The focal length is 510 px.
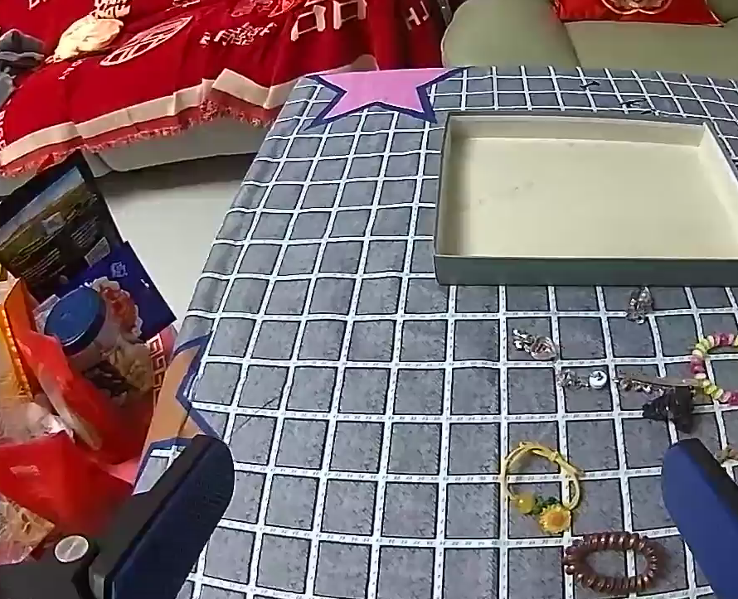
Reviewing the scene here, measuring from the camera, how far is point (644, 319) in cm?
35.7

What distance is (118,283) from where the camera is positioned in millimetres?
661

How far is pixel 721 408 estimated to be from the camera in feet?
0.978

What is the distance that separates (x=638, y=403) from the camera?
0.318 m

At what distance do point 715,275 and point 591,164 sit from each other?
0.183 metres

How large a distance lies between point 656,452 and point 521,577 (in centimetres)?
12.4

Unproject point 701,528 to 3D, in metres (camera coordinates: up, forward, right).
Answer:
(-0.046, 0.076, 0.063)

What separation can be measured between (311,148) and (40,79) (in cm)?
136.6

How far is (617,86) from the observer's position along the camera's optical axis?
1.871 ft

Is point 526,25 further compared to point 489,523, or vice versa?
point 526,25

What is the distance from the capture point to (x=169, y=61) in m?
1.133

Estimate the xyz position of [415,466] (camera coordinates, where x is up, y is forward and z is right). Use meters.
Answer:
(-0.111, 0.327, 0.029)

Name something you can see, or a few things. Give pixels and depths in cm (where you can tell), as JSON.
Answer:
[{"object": "desk", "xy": [356, 390], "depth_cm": 37.0}, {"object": "shallow open box", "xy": [605, 270], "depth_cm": 36.8}, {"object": "yellow cord bracelet", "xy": [543, 485]}, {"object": "dark hair clip", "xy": [672, 411], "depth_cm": 30.3}, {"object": "brown bead bracelet", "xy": [614, 562]}]

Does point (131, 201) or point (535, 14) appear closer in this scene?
point (535, 14)

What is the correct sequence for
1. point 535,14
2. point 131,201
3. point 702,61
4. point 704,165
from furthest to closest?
point 131,201 > point 535,14 > point 702,61 > point 704,165

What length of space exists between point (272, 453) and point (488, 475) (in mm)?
151

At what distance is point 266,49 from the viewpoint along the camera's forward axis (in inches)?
41.95

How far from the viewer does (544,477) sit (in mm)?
303
